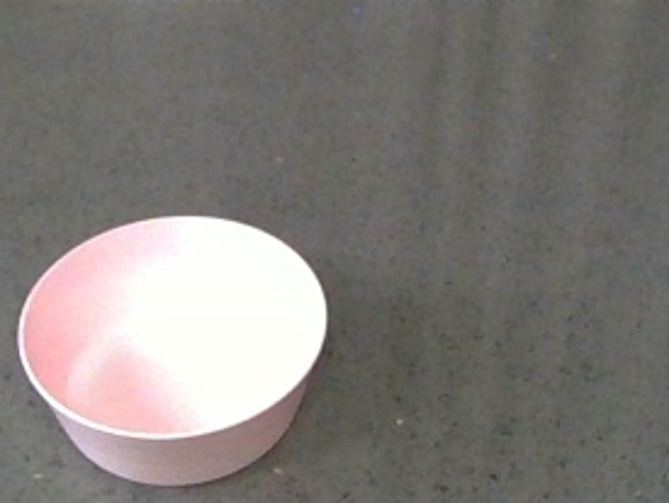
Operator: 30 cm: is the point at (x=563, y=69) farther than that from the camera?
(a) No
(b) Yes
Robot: b
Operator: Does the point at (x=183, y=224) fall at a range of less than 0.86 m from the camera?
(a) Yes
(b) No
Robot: a
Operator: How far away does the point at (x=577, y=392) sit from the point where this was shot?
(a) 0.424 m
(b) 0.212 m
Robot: a
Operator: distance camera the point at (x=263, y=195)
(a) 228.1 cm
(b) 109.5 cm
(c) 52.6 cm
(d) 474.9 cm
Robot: c
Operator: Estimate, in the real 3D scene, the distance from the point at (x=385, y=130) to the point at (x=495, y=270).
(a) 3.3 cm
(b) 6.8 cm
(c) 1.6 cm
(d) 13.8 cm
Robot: d
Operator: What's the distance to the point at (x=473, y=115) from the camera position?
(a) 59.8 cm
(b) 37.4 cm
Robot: a
